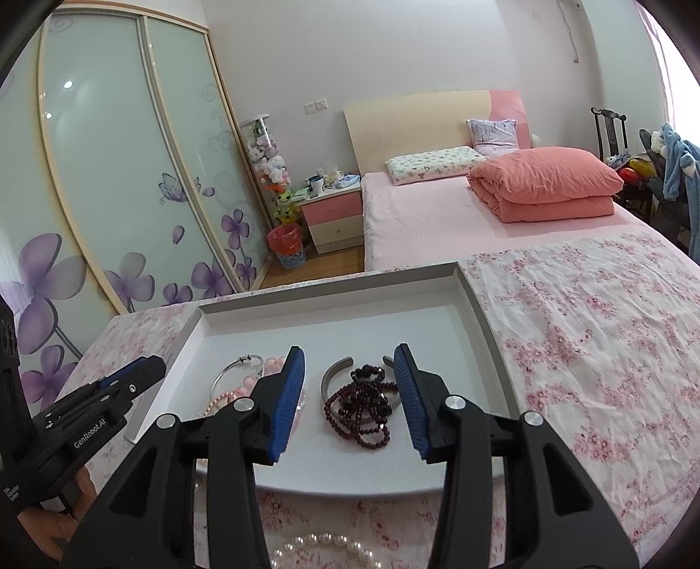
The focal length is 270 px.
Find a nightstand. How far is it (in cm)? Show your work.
Position in the image: (334, 214)
Endpoints: (327, 189), (340, 249)
Apparent span = sqrt((340 - 327)**2 + (249 - 189)**2) = 61 px
Actual span ~ 46.6 cm
Depth = focal length * actual span / apparent span = 270 * 46.6 / 61 = 206.3 cm
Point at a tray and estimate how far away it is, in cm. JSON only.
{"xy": [428, 309], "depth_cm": 26.3}
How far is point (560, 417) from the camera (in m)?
0.13
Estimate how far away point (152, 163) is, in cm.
102.7
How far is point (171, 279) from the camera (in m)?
1.14
